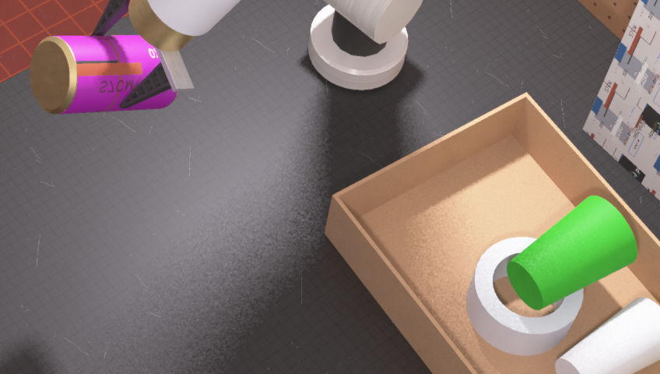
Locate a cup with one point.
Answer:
(573,254)

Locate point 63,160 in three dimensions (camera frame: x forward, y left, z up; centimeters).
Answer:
(157.3, 28.6, 2.9)

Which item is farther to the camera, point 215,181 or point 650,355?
point 215,181

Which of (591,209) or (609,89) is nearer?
(591,209)

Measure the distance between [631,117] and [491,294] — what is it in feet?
0.888

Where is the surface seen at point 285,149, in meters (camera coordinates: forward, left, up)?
(1.612, 0.049, 0.041)

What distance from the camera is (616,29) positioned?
1992mm

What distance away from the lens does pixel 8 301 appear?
58.02 inches

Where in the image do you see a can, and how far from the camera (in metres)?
(93,73), 1.229 metres

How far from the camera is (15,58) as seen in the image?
2623 millimetres

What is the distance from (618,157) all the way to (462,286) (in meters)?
0.255

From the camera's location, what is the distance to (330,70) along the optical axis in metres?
1.650

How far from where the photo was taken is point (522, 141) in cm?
164.1

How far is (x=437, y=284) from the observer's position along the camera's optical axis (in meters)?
1.536

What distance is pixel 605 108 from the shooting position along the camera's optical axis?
5.314 feet

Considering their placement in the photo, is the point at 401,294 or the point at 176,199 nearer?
the point at 401,294

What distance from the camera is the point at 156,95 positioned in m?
1.288

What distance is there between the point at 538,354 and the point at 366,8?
40.5cm

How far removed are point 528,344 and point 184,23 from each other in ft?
1.727
